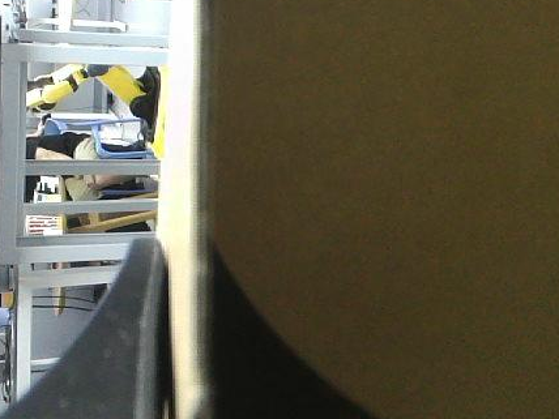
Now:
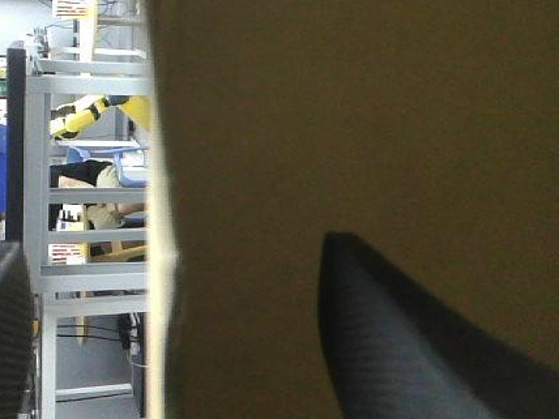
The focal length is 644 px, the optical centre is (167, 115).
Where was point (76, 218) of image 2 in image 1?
[53, 190]
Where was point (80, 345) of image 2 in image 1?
[56, 315]
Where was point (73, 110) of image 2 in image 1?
[51, 81]
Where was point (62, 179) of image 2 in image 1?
[39, 151]
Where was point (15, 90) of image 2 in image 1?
out of view
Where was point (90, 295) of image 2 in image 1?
[67, 266]
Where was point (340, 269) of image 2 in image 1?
on the gripper
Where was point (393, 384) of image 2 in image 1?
on the gripper
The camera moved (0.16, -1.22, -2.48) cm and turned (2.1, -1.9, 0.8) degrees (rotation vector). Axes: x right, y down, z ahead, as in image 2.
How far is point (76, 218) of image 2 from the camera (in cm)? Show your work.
Same point in image 1: (53, 190)
Lens distortion: small
Corrected for the turn = (53, 190) rotated by (-2.1, 1.9, -0.8) degrees = (76, 215)
Parallax in y = 215 - 218 = -3 px, too small to triangulate
Estimated depth ≈ 325.3 cm
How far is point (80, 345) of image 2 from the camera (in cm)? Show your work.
Same point in image 1: (56, 315)
Lens distortion: small
Corrected for the turn = (56, 315) rotated by (-2.1, 1.9, -0.8) degrees = (80, 341)
Parallax in y = 341 - 345 = -4 px, too small to triangulate
Estimated depth ≈ 350.4 cm
